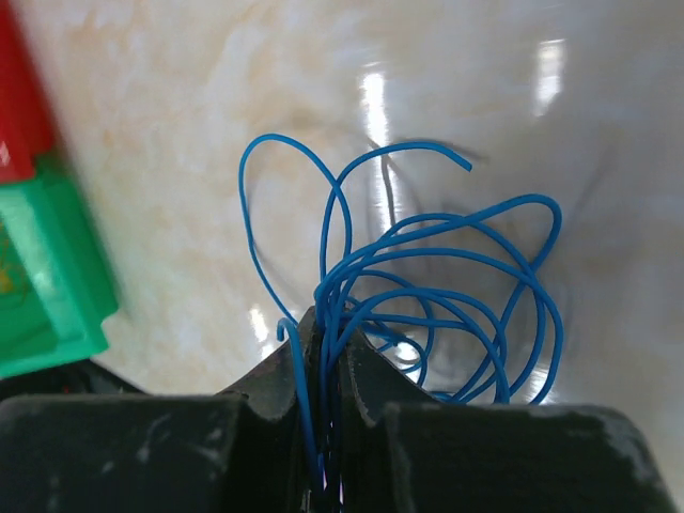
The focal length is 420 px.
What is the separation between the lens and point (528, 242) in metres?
0.11

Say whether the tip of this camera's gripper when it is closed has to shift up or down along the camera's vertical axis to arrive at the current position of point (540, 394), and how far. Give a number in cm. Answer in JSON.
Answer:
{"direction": "down", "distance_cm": 1.9}

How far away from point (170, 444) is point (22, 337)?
33.6 centimetres

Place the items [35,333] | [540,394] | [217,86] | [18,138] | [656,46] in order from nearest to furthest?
[656,46] → [540,394] → [217,86] → [18,138] → [35,333]

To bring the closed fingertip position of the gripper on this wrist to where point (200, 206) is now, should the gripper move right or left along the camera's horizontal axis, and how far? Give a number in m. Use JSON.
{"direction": "left", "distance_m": 0.061}

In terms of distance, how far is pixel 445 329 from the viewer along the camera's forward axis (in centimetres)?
13.8

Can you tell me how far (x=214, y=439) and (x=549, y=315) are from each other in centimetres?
10.6

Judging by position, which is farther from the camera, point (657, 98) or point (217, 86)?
point (217, 86)

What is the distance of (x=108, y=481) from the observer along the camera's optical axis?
1.17 inches

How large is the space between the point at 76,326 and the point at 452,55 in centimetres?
27.9

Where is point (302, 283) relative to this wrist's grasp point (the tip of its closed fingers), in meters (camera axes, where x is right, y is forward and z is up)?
(-0.012, 0.023, 0.010)

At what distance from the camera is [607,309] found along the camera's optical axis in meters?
0.10

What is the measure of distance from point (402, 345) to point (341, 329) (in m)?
0.04

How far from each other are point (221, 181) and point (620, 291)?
14.5 centimetres

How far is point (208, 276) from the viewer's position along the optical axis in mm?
214

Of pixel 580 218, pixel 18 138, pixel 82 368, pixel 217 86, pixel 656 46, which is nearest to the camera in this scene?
pixel 656 46

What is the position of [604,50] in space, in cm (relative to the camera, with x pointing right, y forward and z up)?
(5.3, 8.4, 4.2)

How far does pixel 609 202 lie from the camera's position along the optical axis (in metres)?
0.09

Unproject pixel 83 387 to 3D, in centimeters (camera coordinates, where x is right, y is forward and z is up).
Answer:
(-29.3, 47.1, -14.5)

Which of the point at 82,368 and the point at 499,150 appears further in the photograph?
the point at 82,368

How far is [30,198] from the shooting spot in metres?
0.23

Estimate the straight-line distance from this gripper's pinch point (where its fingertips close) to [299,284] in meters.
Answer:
0.03

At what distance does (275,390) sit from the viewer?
79 mm

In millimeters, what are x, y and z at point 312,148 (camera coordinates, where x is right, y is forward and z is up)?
(-10, 139, 37)

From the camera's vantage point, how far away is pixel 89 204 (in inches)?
10.50

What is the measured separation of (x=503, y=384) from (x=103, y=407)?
0.11m
